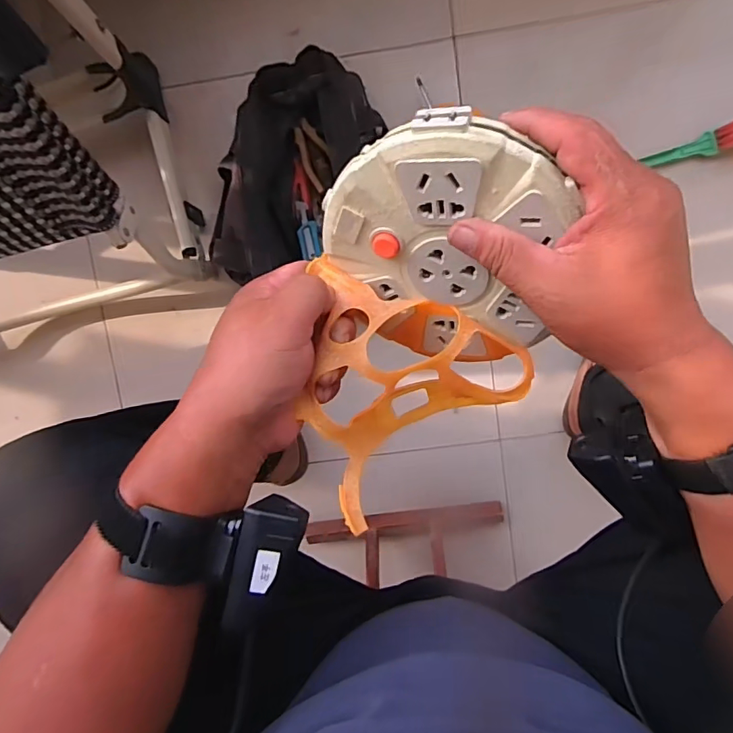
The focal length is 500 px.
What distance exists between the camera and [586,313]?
0.785ft

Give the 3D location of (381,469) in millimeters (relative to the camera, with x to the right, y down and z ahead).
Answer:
(25, 165, 792)

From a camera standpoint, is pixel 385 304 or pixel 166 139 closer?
pixel 385 304

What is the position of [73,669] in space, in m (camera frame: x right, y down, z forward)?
(-0.143, 0.149, 0.248)

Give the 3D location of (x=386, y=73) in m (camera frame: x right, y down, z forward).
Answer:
(0.030, -0.425, 0.745)

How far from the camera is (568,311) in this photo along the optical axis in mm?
243

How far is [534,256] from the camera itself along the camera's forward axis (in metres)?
0.251

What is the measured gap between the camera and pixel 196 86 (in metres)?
0.755

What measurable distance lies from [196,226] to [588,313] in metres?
0.671

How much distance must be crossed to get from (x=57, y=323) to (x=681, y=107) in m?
1.152

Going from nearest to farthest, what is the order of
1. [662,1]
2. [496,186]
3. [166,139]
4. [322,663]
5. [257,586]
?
[496,186] < [257,586] < [322,663] < [166,139] < [662,1]

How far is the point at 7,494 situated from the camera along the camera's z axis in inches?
14.17

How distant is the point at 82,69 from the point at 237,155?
0.850ft

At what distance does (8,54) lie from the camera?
0.401 metres

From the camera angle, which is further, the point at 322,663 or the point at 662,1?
the point at 662,1

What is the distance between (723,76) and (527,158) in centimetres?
91.7

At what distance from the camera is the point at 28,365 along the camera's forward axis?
85.0 cm

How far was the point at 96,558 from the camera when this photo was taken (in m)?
0.263

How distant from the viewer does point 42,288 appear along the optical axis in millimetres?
828

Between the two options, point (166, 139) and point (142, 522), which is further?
point (166, 139)

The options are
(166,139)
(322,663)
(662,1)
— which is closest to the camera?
(322,663)

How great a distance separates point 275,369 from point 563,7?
2.970 ft

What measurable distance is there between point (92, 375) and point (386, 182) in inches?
29.35
